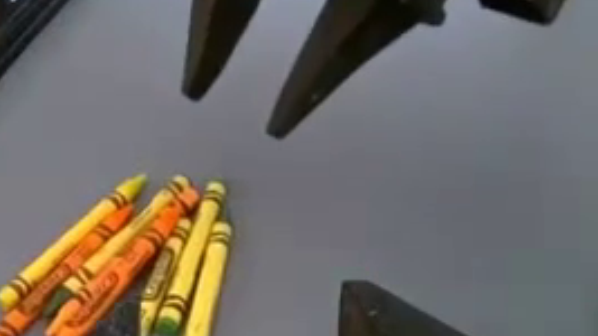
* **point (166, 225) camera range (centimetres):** 29.6
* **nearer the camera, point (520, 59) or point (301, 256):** point (301, 256)
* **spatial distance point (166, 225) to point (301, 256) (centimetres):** 5.6
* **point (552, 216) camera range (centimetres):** 31.3
